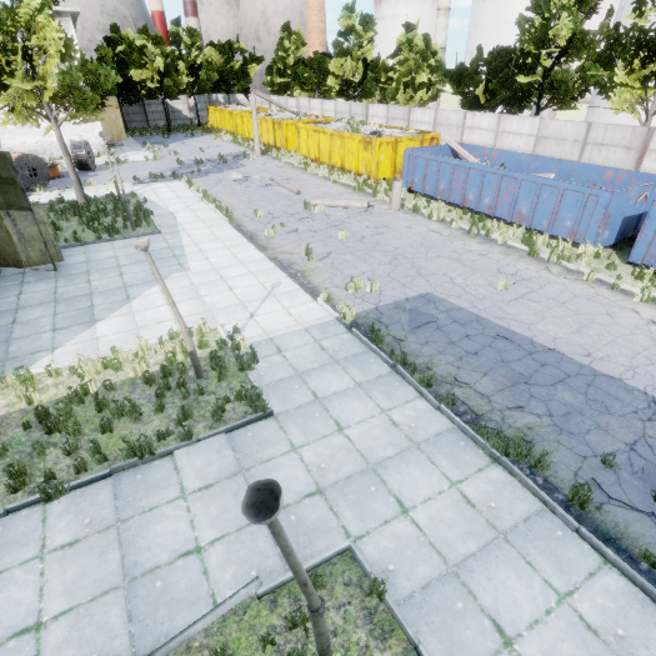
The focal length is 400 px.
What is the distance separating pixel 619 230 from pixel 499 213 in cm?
474

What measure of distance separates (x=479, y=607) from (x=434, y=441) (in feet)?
9.20

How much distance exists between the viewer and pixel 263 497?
2.91m

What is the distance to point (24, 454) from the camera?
7282 mm

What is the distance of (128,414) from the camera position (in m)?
7.87

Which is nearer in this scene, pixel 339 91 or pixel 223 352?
pixel 223 352

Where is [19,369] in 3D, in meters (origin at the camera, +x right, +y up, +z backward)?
(-7.31, -0.99, -9.46)

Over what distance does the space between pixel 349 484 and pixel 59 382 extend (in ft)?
22.9

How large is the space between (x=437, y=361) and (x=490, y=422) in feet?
6.91

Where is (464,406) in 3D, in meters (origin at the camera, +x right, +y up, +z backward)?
(2.82, -1.64, -8.25)

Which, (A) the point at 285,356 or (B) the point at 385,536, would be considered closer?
(B) the point at 385,536

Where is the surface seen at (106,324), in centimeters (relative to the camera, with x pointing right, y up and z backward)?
(-618, 9, -1119)

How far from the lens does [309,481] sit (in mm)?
6724

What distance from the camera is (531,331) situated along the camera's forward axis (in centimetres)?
1069

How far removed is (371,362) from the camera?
9559 millimetres

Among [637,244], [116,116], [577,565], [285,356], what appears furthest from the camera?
[116,116]

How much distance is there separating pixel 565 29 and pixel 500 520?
27.5 meters

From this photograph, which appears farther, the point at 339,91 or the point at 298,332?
the point at 339,91

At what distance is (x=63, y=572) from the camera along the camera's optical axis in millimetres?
5486

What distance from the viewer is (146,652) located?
15.4 feet

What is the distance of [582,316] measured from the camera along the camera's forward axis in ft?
37.2

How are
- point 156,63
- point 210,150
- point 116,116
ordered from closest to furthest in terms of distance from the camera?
point 210,150
point 116,116
point 156,63

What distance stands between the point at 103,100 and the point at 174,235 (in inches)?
358
